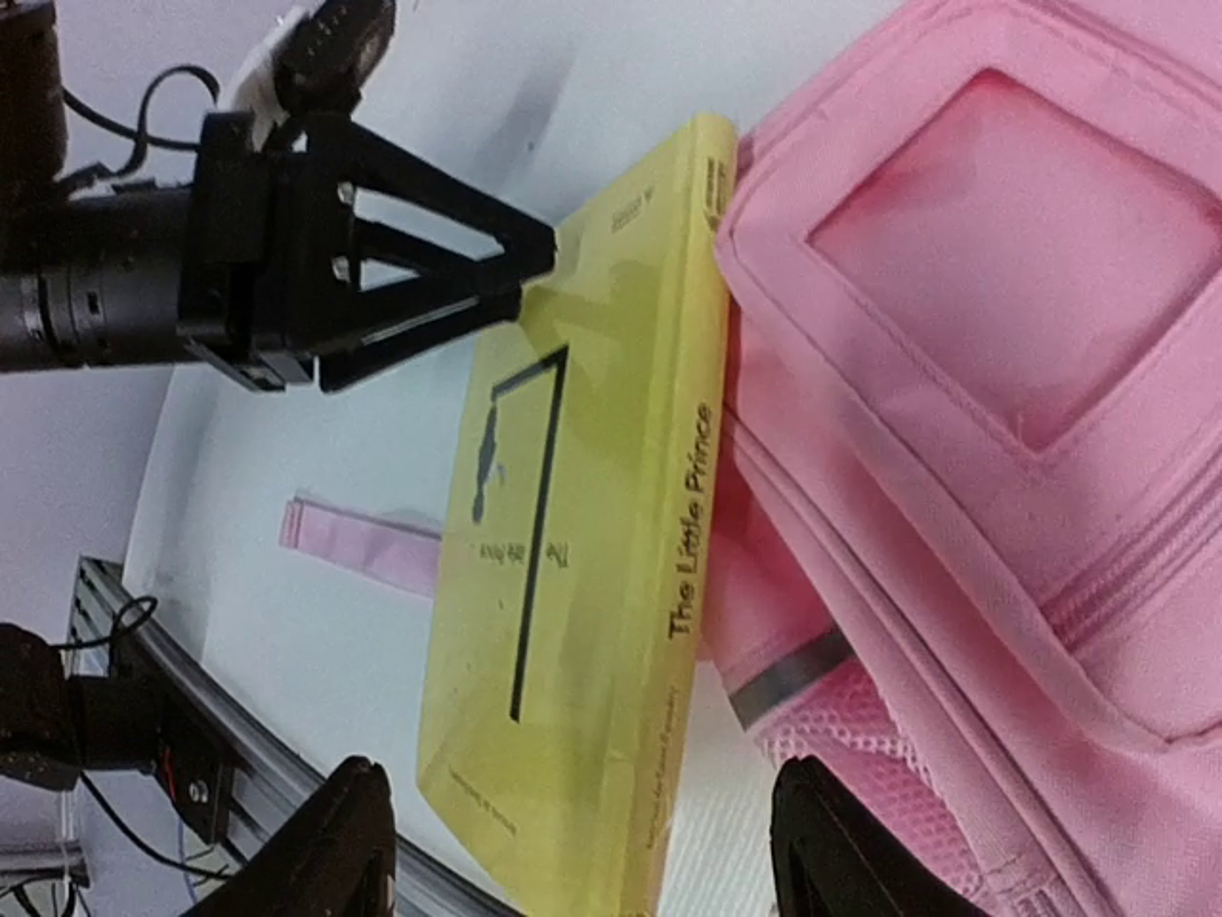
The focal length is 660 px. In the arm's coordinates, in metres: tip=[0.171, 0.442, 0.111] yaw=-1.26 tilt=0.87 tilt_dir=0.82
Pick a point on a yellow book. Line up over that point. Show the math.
Yellow book: pixel (575, 554)
Going straight down, the gripper lands at: (789, 710)
Error right in the image: about -0.037 m
Error up in the image: about 0.045 m
Image right, in the arm's axes = (cos(yaw), sin(yaw)) = (cos(-1.26), sin(-1.26)) = (0.306, -0.952)
Image up, in the arm's axes = (-sin(yaw), cos(yaw)) = (0.952, 0.306)
Move = error right * image right + error up * image up = -0.037 * (0.306, -0.952) + 0.045 * (0.952, 0.306) = (0.032, 0.049) m
Goal = tip + move = (0.171, 0.442) + (0.032, 0.049) = (0.203, 0.491) m
Length of the move = sqrt(0.032^2 + 0.049^2) = 0.059 m
Already lined up (within 0.02 m)? 0.059 >= 0.02, so no
